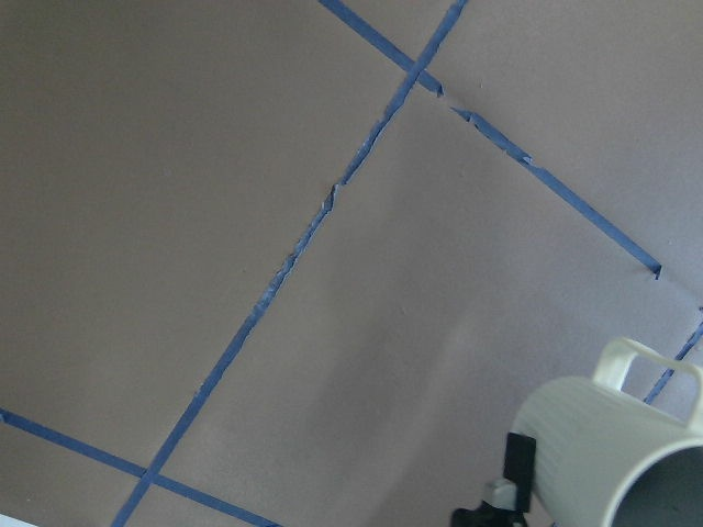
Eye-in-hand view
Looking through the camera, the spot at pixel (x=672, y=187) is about 47 centimetres away.
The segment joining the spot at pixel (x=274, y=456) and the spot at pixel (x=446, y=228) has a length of 25 centimetres.
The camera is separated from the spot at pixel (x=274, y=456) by 45 centimetres.
